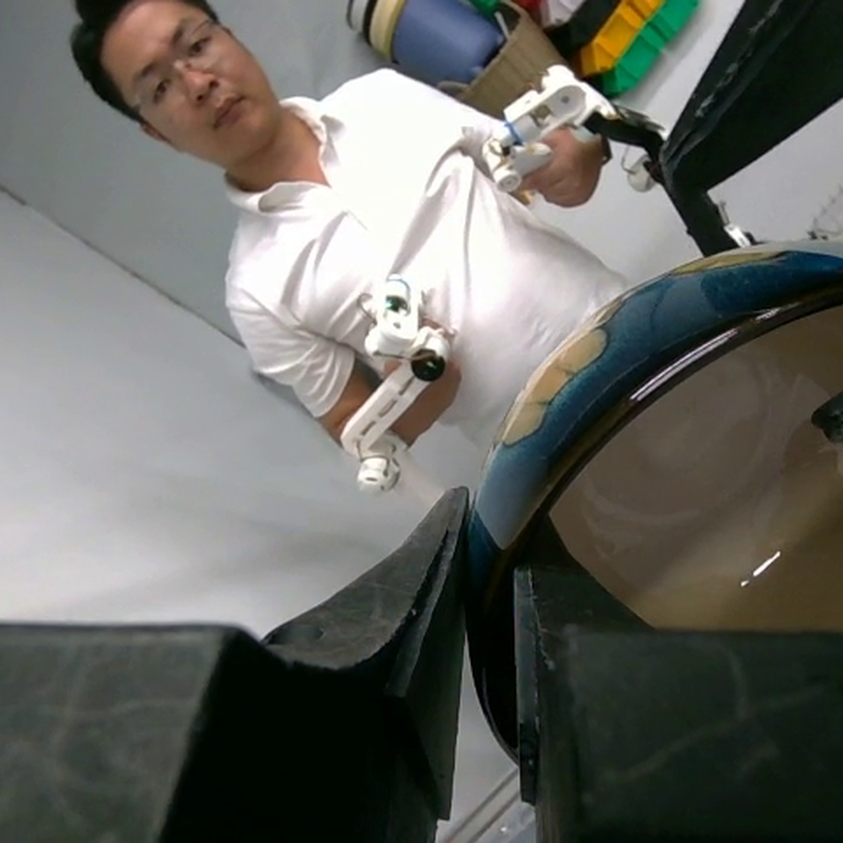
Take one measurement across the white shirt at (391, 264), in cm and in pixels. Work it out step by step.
Real span: about 42.5 cm
Edges: (286, 384), (482, 163)
Span in pixels = sqrt((482 - 286)^2 + (384 - 163)^2) = 295 px
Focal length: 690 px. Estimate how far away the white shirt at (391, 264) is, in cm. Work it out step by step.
Distance = focal length * real span / span in pixels = 690 * 42.5 / 295 = 99.4 cm
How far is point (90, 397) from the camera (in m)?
1.44
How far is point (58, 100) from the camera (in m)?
1.89
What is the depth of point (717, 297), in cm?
11.0
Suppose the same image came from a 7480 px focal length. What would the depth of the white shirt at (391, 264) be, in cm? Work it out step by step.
Distance = focal length * real span / span in pixels = 7480 * 42.5 / 295 = 1077.6 cm
